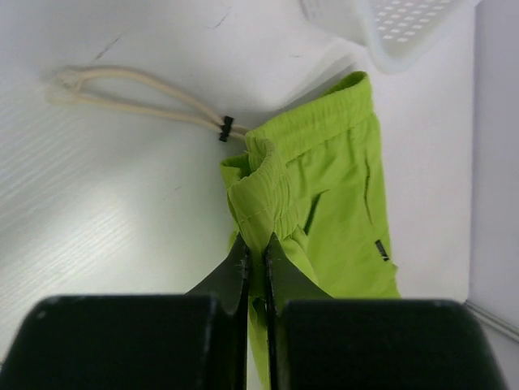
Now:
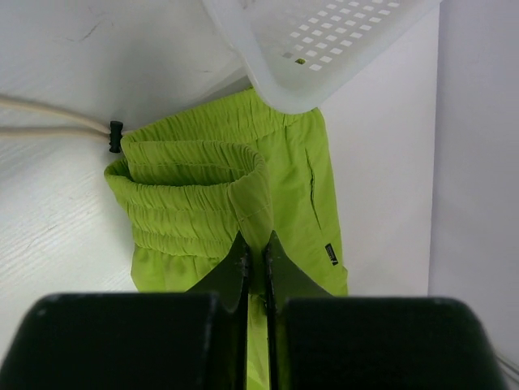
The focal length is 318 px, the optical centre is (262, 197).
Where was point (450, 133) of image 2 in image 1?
[491, 118]
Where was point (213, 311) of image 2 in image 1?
on the gripper
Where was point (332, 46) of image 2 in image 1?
[417, 20]
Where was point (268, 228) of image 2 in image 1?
on the gripper
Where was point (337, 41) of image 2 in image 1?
[421, 16]
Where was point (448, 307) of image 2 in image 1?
on the gripper
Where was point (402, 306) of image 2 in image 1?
on the gripper
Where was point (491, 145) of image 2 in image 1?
out of view
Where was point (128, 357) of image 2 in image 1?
on the gripper
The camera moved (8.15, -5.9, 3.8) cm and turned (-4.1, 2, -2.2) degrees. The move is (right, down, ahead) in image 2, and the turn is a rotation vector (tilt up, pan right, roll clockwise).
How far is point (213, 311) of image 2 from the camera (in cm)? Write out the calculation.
In image 1: it moves with the camera, so can't triangulate
Depth ≈ 3.8 cm
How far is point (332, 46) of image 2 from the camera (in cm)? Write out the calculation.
In image 1: (417, 20)
Lens distortion: small
Corrected for the turn = (417, 20) rotated by (4.1, -2, 2.2) degrees = (417, -2)
Parallax in x = 417 - 332 = 85 px
Pixels from centre = 417 - 262 = 155 px
Depth = (focal length * move right - pixels from centre * move ahead) / parallax = (318 * 8.15 - 155 * 3.8) / 85 = (2591.7 - 589) / 85 = 2002.7 / 85 = 23.6 cm
